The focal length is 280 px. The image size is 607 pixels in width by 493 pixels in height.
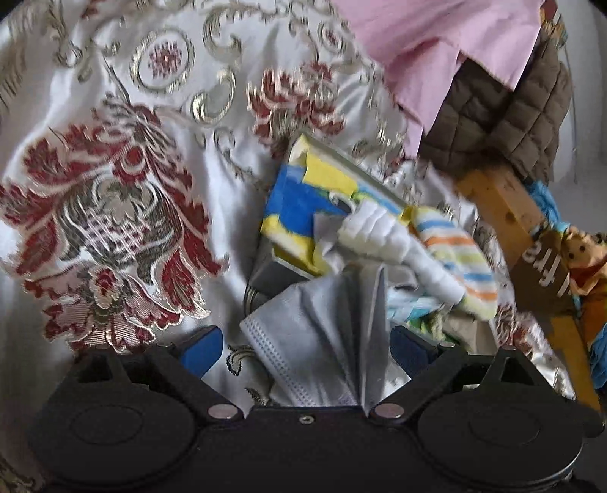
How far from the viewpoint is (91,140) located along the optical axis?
0.125 metres

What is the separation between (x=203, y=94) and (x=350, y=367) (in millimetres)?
282

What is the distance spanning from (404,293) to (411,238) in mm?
48

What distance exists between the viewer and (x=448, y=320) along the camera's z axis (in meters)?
0.295

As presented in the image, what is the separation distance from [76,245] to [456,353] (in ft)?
0.557

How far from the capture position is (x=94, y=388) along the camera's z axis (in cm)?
5.6

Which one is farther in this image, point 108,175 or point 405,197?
point 405,197

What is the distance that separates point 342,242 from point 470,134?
2.013ft

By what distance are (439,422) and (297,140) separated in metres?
0.353

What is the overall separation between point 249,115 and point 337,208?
15.9 centimetres

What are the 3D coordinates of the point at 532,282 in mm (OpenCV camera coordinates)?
(486, 44, 472)

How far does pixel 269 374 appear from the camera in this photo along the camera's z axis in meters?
0.155

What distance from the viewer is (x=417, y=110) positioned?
1.857 feet

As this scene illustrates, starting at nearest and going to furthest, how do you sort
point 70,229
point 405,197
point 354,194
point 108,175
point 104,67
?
1. point 70,229
2. point 108,175
3. point 104,67
4. point 354,194
5. point 405,197

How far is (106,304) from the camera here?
0.106 metres

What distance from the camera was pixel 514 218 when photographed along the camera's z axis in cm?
55.1

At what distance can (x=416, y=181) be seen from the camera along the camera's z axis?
618 mm

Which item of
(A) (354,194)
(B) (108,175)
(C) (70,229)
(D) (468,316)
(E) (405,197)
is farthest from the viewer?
(E) (405,197)

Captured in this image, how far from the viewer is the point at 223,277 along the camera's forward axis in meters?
0.182

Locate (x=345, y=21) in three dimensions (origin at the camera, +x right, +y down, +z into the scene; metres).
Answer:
(0.073, -0.467, 0.400)

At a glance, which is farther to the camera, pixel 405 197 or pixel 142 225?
pixel 405 197

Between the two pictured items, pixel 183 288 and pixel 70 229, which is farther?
pixel 183 288

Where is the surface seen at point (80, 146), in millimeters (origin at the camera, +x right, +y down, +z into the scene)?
(-138, -70, 120)
